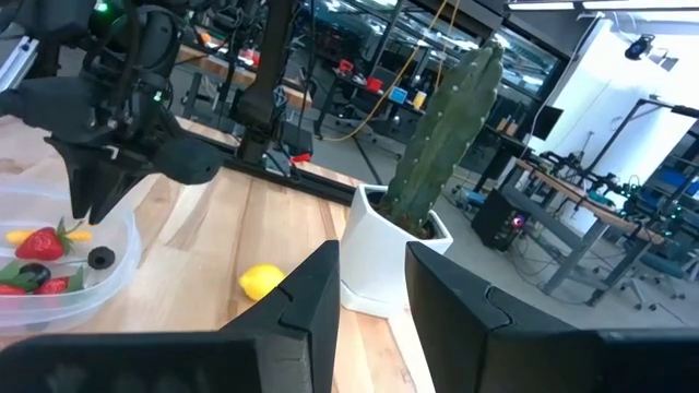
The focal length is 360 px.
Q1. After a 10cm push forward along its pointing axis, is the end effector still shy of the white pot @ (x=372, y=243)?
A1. Yes.

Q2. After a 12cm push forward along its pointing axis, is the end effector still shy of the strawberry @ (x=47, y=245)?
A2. Yes.

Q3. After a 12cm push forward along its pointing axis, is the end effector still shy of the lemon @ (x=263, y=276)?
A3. Yes.

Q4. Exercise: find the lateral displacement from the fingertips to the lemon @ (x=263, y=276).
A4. Left by 105mm.

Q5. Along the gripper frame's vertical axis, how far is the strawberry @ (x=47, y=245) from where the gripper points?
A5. Down by 101mm.

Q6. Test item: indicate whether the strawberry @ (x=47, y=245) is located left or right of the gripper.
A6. Left.

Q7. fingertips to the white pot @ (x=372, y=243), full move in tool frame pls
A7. Right by 20mm; down by 156mm; forward by 297mm.

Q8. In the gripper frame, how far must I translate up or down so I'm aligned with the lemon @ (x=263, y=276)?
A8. Down by 170mm.

